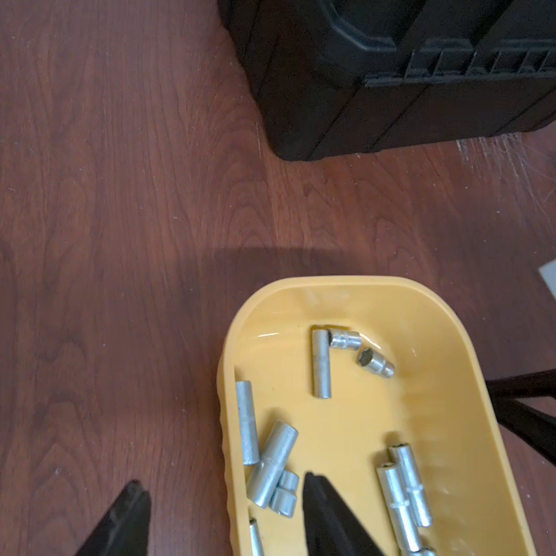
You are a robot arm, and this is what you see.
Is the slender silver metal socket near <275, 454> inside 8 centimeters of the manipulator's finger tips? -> No
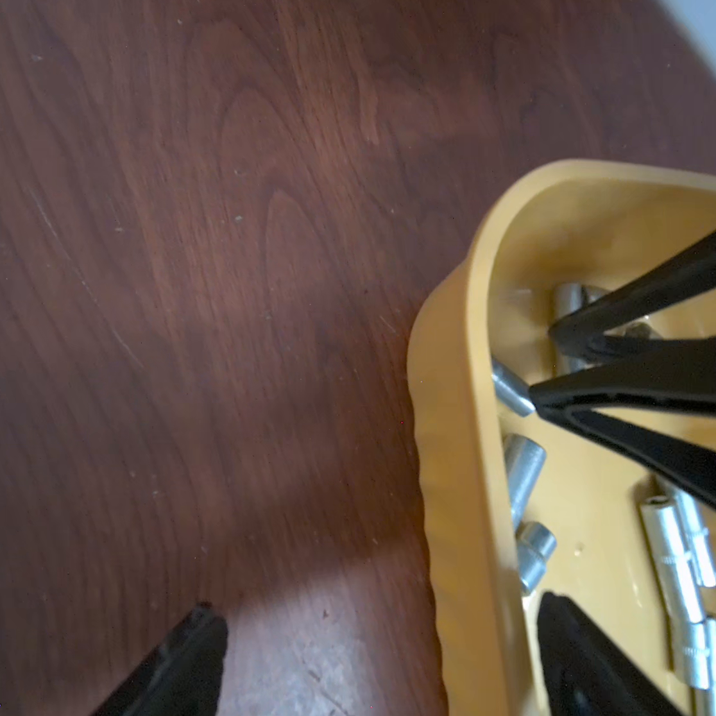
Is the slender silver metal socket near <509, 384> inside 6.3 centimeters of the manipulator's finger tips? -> No
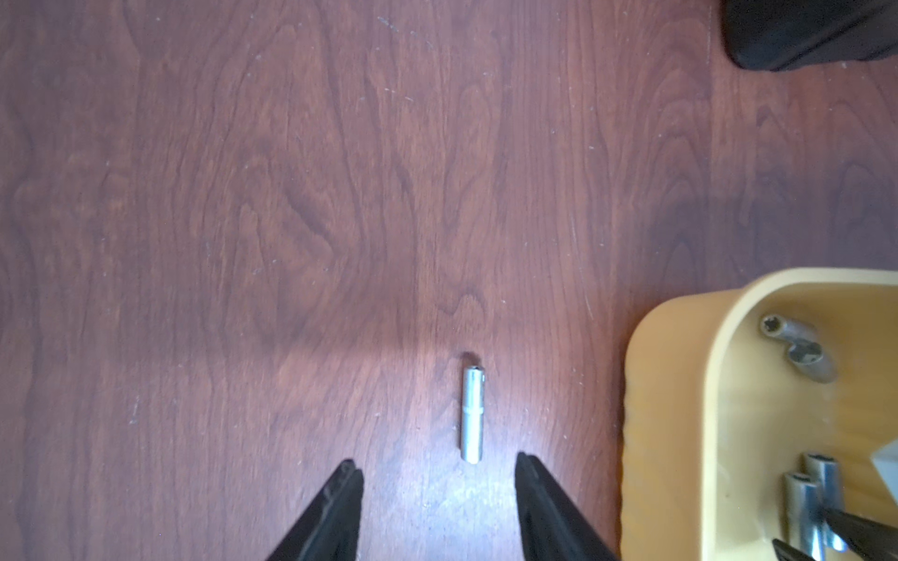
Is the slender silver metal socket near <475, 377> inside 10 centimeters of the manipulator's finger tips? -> Yes
